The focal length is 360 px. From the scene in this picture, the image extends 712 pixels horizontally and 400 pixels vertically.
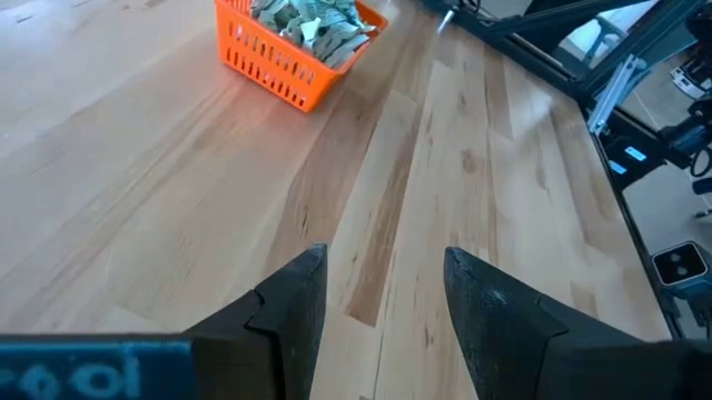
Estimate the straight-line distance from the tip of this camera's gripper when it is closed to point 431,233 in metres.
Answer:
0.190

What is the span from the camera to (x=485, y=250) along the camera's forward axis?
31.1 cm

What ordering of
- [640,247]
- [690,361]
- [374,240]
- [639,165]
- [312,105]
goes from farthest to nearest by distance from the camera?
1. [639,165]
2. [640,247]
3. [312,105]
4. [374,240]
5. [690,361]

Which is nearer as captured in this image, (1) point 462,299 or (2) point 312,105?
(1) point 462,299

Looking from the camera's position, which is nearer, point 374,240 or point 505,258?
point 374,240

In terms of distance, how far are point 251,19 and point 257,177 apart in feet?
0.389

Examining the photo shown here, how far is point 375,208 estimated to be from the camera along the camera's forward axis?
0.928 ft

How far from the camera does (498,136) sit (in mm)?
456

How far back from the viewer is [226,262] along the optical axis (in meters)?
0.205

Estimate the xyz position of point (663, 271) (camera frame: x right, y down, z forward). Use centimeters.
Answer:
(34.0, 7.6, 39.8)

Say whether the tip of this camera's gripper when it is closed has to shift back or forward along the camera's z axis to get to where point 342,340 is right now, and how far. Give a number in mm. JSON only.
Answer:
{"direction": "forward", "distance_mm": 98}

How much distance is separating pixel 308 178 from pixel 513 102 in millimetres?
412

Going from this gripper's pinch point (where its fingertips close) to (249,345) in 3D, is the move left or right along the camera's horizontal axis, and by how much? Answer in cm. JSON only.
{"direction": "left", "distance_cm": 2.5}

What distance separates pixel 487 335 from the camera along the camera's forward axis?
7.9 centimetres

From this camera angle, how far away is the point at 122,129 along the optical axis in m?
0.226

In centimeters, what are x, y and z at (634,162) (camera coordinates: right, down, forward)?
(57.7, -8.6, 74.5)

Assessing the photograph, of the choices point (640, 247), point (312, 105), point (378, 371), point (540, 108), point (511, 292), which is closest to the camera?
point (511, 292)

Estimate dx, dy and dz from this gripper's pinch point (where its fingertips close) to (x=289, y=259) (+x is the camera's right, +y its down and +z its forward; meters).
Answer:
(-0.053, 0.015, 0.115)

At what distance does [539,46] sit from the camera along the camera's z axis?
0.712 metres

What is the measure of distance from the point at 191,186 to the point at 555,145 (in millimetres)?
501

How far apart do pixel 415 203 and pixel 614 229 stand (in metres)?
0.307

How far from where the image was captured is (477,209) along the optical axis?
343 millimetres

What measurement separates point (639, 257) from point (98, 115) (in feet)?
1.835

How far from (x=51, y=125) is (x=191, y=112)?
0.080m

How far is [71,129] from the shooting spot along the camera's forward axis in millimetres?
211

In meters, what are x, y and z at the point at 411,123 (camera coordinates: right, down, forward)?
(0.055, -0.085, 0.382)

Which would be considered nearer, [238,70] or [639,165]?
[238,70]
